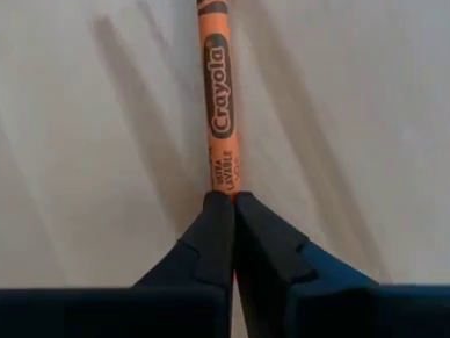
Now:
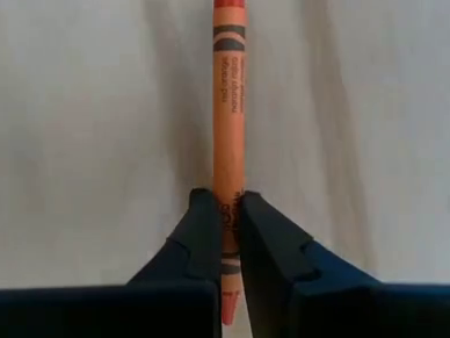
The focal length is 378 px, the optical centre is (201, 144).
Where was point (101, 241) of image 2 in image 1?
[89, 245]
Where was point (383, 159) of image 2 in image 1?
[339, 107]
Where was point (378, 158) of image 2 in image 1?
[334, 107]
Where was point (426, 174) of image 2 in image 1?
[388, 113]
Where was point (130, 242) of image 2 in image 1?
[115, 241]
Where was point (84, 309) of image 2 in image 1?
on the gripper
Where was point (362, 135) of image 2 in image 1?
[311, 87]
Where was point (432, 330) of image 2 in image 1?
on the gripper
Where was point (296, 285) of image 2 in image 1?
on the gripper
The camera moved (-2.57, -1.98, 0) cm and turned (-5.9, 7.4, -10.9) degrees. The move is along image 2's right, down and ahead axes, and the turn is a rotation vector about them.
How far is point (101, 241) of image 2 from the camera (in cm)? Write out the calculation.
Same point in image 1: (89, 245)
Lens distortion: small
Corrected for the turn = (89, 245) rotated by (5.9, -7.4, 10.9) degrees = (22, 180)
Disparity in x = 22 - 101 = -79 px
Pixels from centre = 22 - 201 = -179 px
Depth = (focal length * move right - pixels from centre * move ahead) / disparity = (378 * (-2.57) - (-179) * 0) / (-79) = (-971.46 - 0) / (-79) = -971.46 / (-79) = 12.3 cm
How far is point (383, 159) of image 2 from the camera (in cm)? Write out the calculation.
Same point in image 1: (339, 107)
Lens distortion: small
Corrected for the turn = (339, 107) rotated by (5.9, -7.4, 10.9) degrees = (295, 91)
Disparity in x = 295 - 383 = -88 px
Pixels from centre = 295 - 201 = 94 px
Depth = (focal length * move right - pixels from centre * move ahead) / disparity = (378 * (-2.57) - 94 * 0) / (-88) = (-971.46 - 0) / (-88) = -971.46 / (-88) = 11.0 cm
